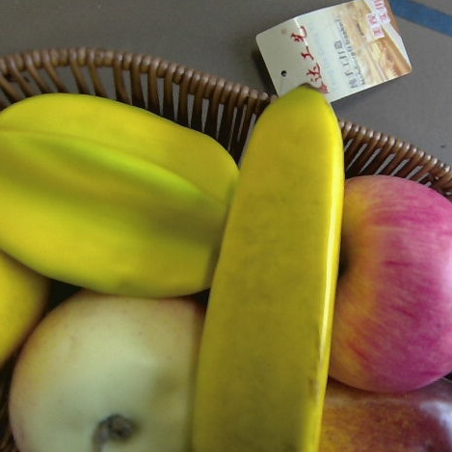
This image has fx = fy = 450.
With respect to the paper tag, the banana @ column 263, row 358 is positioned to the left in the frame.
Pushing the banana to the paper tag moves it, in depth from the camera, farther
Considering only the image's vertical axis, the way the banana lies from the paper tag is down.
